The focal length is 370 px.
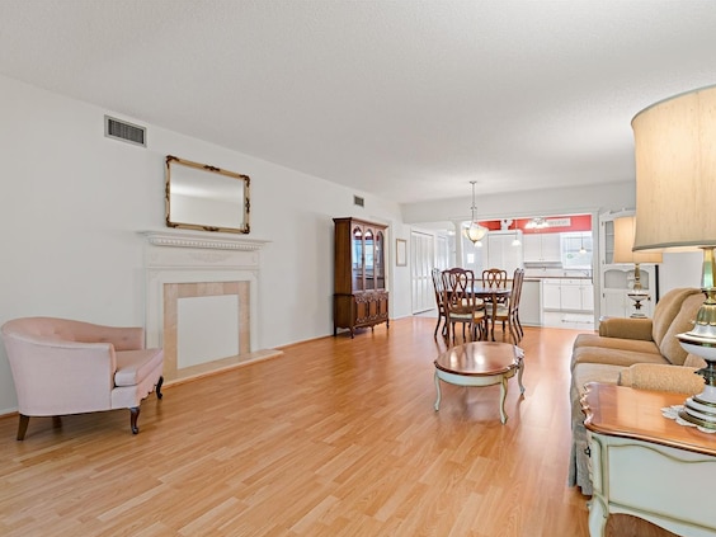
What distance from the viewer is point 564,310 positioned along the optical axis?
28.9ft

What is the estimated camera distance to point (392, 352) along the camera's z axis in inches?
197

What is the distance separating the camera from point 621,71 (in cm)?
274

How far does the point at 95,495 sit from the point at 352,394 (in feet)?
6.21

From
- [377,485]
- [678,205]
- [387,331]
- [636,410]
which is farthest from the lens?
[387,331]

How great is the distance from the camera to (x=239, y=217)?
4.85 m

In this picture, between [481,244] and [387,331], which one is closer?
[387,331]

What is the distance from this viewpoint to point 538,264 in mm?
9576

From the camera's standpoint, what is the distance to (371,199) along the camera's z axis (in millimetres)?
7482

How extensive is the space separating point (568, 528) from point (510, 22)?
263cm

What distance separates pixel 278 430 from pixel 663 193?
98.4 inches

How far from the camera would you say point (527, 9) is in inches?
81.3

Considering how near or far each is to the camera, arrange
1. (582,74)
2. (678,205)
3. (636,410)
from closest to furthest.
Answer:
(678,205) → (636,410) → (582,74)

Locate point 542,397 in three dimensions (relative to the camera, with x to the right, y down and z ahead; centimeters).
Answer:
(155, 109, 307)

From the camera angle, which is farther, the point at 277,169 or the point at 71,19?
the point at 277,169

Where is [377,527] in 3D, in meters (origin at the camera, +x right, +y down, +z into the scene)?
(0.09, 1.10, 1.59)

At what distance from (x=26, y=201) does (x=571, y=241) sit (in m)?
10.2

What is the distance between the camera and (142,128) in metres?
3.87

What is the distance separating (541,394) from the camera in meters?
3.16

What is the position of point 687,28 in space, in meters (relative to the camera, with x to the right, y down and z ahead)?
(2.03, -1.48, 2.22)

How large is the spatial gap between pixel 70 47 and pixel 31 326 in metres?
1.92

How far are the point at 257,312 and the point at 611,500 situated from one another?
443cm

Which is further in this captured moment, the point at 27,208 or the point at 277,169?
the point at 277,169
